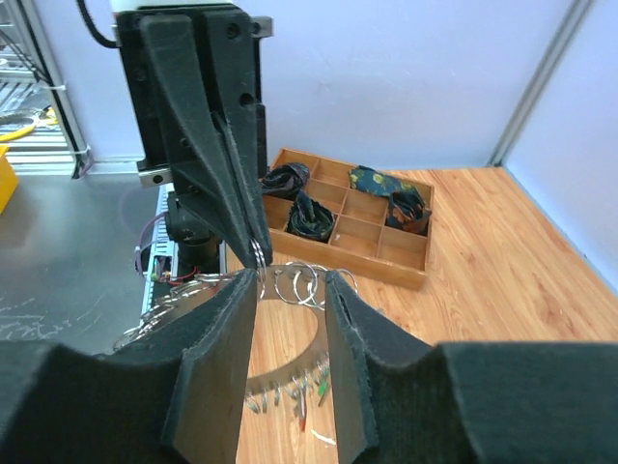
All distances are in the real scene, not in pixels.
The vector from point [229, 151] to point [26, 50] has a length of 68.6 cm.
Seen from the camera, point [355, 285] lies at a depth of 65.0 cm.
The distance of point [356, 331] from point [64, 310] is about 61.5 cm.
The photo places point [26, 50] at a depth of 63.7 cm.
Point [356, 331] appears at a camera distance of 8.5 cm.
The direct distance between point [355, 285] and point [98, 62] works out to 62.3 cm.
